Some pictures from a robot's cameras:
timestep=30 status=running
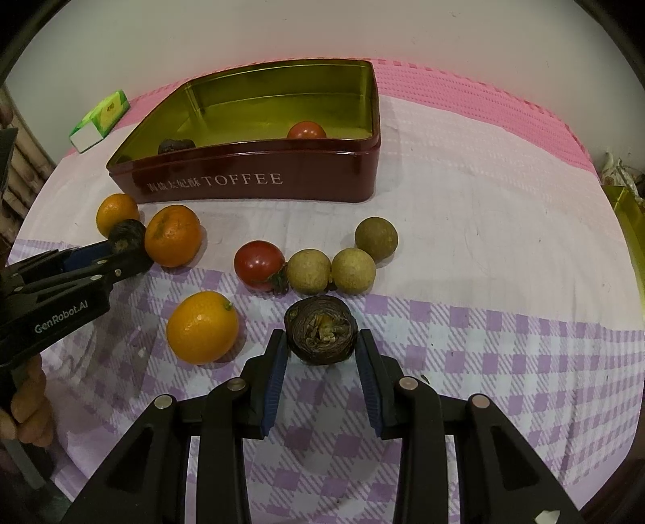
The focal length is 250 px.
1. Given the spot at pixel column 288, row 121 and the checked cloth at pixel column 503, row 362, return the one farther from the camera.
spot at pixel column 288, row 121
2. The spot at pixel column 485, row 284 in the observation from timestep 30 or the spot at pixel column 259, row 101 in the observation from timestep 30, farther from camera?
spot at pixel column 259, row 101 in the observation from timestep 30
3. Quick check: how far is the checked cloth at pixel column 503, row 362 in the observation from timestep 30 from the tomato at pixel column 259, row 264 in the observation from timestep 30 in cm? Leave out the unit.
15.3
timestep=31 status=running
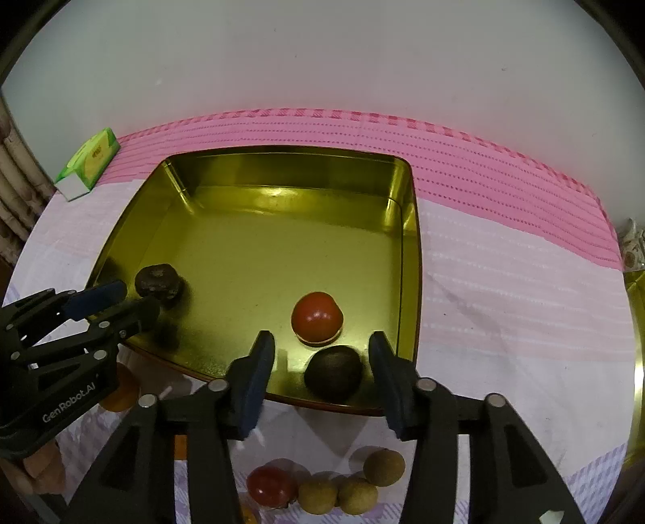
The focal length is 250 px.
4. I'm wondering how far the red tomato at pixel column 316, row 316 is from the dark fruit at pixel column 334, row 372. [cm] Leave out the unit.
3.7
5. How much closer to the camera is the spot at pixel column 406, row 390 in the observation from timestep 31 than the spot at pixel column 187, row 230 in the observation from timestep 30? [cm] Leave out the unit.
6.2
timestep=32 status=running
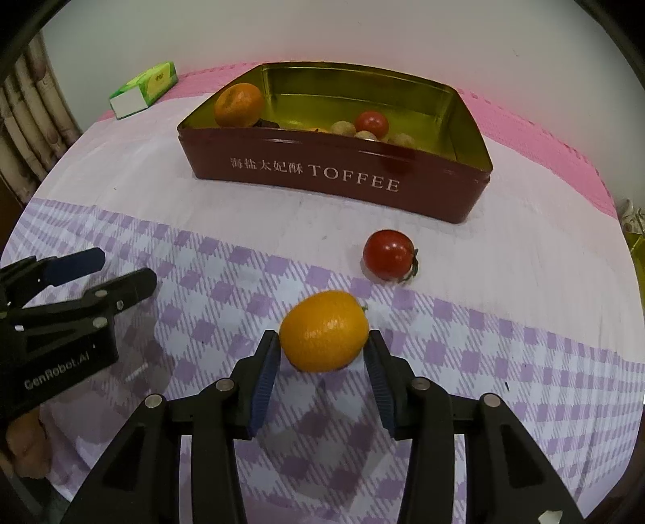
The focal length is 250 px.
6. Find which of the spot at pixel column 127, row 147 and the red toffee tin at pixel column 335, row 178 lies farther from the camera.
spot at pixel column 127, row 147
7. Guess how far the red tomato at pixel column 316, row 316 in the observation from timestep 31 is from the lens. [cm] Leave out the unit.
13.9
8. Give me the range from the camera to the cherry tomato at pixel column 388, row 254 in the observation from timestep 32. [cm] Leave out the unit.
12.5
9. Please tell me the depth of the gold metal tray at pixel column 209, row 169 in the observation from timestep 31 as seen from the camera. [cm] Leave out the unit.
21.1
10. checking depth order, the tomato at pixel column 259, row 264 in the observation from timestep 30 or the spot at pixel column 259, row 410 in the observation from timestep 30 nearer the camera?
spot at pixel column 259, row 410 in the observation from timestep 30
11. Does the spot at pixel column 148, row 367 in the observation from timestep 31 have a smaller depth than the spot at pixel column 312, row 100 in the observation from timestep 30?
Yes
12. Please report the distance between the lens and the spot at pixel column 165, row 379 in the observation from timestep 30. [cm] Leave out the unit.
12.1
